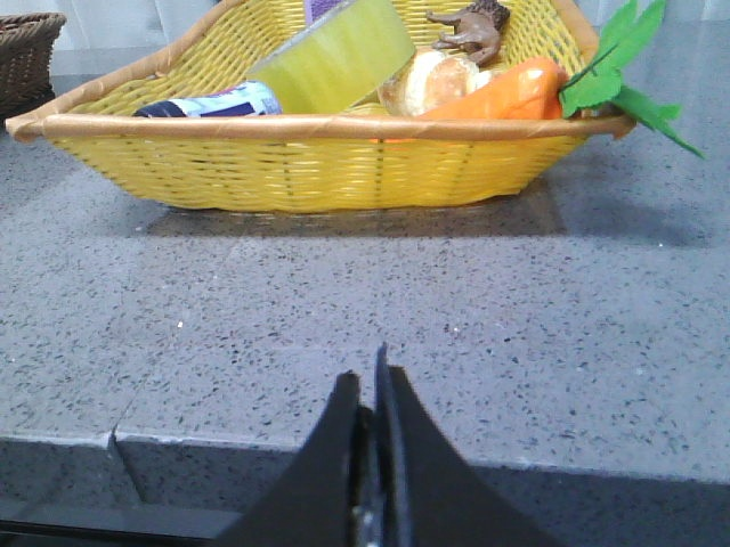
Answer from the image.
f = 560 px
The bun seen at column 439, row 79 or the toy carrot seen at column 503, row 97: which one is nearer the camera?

That's the toy carrot.

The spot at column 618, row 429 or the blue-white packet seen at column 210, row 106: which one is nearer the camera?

That's the spot at column 618, row 429.

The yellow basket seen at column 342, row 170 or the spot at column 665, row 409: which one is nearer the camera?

That's the spot at column 665, row 409.

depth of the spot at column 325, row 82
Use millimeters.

It's roughly 356 mm from the lens.

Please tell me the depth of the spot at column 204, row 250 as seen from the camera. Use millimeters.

Close to 294 mm.

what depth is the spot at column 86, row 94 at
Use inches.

12.8 in, roughly.

